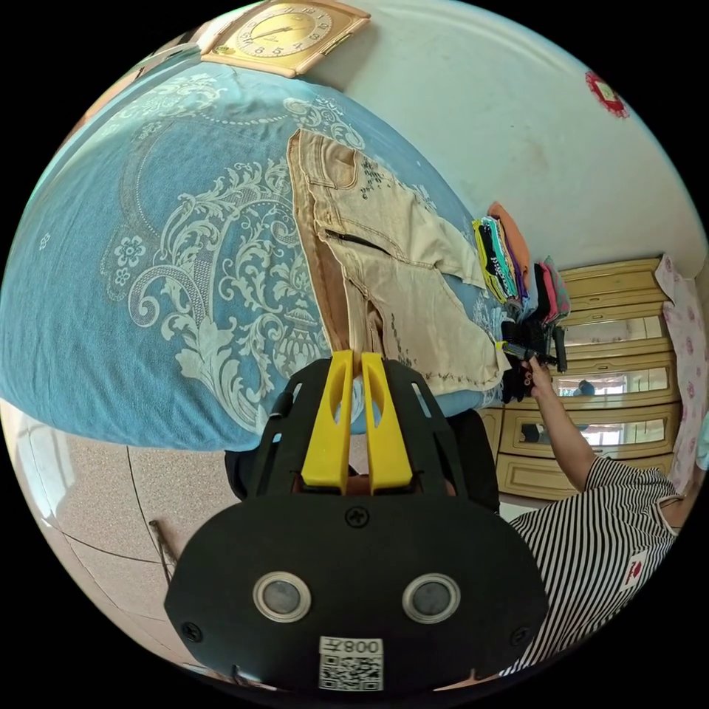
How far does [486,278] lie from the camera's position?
3.220ft

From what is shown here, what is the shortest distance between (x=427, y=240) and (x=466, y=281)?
359 millimetres

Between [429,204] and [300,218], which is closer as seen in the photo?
[300,218]

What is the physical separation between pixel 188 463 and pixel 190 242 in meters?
0.907

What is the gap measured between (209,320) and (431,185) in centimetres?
100.6

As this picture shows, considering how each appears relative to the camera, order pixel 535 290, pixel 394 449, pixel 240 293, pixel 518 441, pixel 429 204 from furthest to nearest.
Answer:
1. pixel 518 441
2. pixel 535 290
3. pixel 429 204
4. pixel 240 293
5. pixel 394 449

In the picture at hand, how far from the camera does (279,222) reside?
0.939ft

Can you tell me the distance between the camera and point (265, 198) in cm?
26.7

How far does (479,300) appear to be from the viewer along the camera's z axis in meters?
0.866

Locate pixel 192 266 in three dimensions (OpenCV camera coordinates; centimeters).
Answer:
(-21.8, -12.5, 20.4)

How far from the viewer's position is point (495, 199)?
34.85 inches

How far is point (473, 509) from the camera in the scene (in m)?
0.047

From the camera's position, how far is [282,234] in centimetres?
29.1

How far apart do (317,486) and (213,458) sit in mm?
1001

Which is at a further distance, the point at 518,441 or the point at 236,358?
the point at 518,441

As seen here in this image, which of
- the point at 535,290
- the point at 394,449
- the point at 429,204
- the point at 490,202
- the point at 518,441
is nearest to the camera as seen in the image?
the point at 394,449

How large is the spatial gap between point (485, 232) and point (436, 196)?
0.500m

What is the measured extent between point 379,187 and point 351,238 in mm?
234

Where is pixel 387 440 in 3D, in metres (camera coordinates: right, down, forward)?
(0.011, 0.030, 0.075)

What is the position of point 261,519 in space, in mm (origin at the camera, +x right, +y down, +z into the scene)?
(-27, 44, 44)

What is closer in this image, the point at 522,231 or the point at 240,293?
the point at 240,293

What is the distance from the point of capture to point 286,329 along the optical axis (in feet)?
0.954

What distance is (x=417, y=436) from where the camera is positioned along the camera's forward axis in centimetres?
7.6
